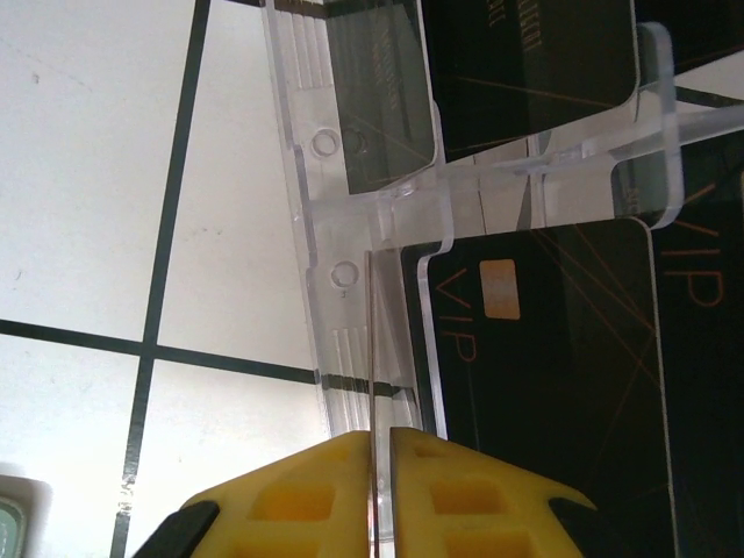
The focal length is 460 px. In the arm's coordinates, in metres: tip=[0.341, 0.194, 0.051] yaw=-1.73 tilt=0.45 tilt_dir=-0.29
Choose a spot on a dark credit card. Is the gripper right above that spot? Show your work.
Dark credit card: at (520, 69)
Where the gripper would land: (372, 403)
Gap right in the picture ≈ 0.022 m
Gap up in the picture ≈ 0.068 m
Picture right, in the arm's axes = (cos(yaw), sin(yaw)) = (cos(-1.73), sin(-1.73)) = (-0.159, -0.987)
Picture up, in the arm's axes = (-sin(yaw), cos(yaw)) = (0.987, -0.159)
Move = gap right · picture right + gap up · picture up = 0.022 · (-0.159, -0.987) + 0.068 · (0.987, -0.159) = (0.064, -0.033) m
New position = tip + move = (0.341, 0.194) + (0.064, -0.033) = (0.405, 0.161) m
Length of the move = √(0.064² + (-0.033)²) = 0.072 m
Lined up (within 0.02 m)? 0.072 ≥ 0.02, so no
